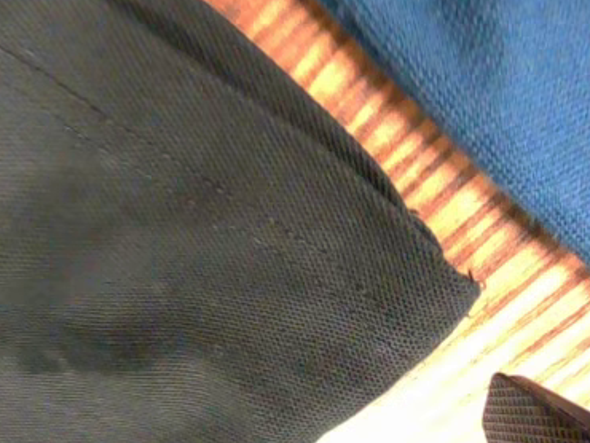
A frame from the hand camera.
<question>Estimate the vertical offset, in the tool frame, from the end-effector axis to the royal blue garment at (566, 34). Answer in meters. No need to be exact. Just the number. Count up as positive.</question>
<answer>0.06</answer>
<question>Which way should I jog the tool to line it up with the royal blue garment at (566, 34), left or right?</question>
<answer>right</answer>
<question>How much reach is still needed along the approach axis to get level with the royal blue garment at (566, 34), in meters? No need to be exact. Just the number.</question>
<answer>0.01</answer>
